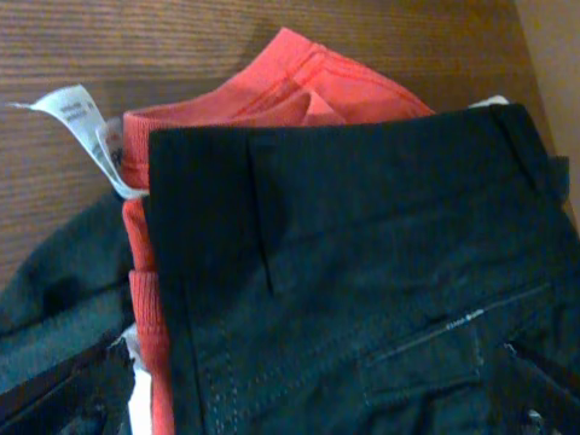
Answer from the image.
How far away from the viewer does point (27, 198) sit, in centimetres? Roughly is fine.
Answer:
about 13 centimetres
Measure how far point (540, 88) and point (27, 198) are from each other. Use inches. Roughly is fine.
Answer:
about 15 inches
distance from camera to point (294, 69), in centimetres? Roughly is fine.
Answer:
about 18 centimetres
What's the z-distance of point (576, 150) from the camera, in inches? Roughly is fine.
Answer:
about 12 inches
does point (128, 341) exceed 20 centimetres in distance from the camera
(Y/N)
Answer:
N
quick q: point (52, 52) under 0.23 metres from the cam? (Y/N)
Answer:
Y
